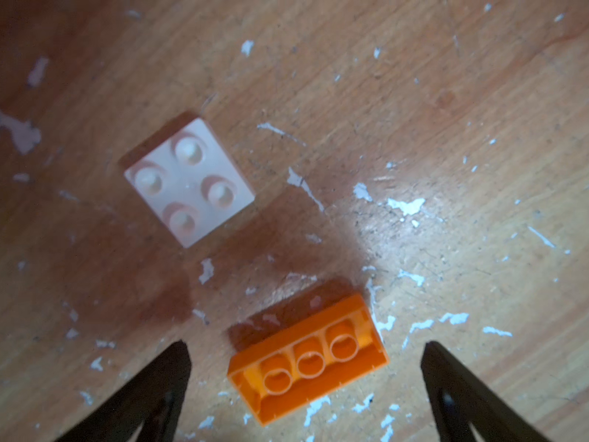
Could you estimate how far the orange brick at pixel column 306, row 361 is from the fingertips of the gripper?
I'd put it at 0.7 inches.
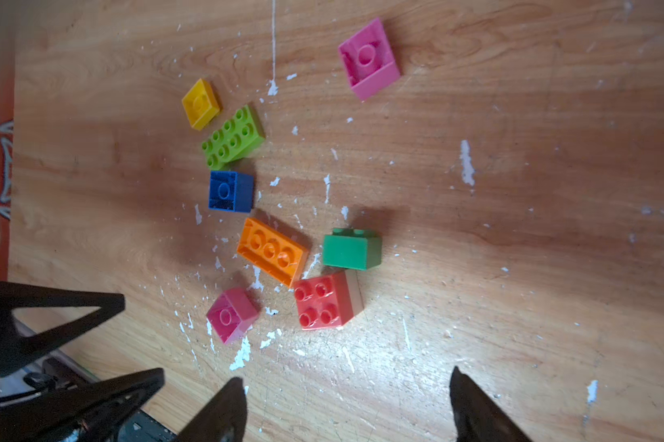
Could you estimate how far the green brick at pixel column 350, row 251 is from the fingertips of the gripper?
I'd put it at 3.6 inches.
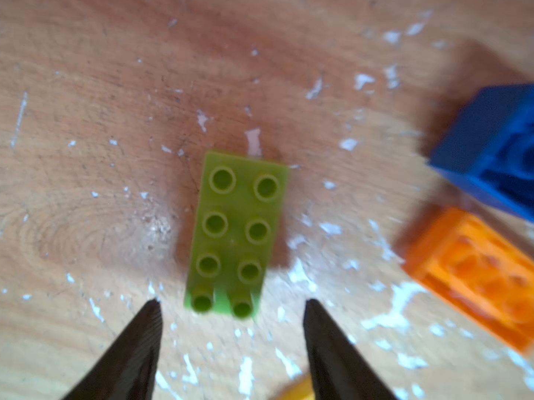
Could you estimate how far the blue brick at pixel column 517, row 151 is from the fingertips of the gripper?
I'd put it at 4.3 inches.
